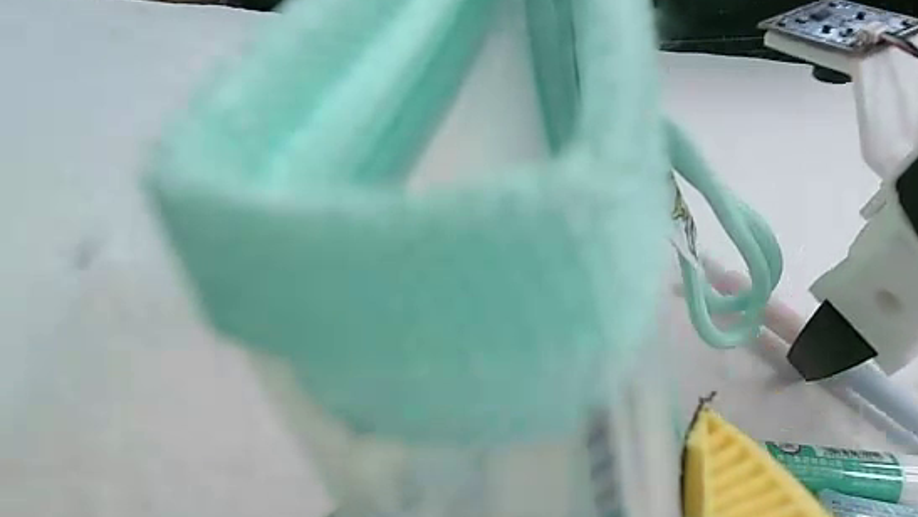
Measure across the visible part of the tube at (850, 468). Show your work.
Real size ≈ 1.6 cm
Edges: (848, 495), (852, 449)
Size in the image = √((852 - 848)² + (495 - 449)²) = 46 px
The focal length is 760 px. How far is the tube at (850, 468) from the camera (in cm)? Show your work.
Distance = focal length · real size / size in the image = 760 · 1.6 / 46 = 26.4 cm
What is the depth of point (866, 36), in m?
0.29
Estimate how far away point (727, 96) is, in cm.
45.9
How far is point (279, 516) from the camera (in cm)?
24.5
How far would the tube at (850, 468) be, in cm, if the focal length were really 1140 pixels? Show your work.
Distance = focal length · real size / size in the image = 1140 · 1.6 / 46 = 39.7 cm
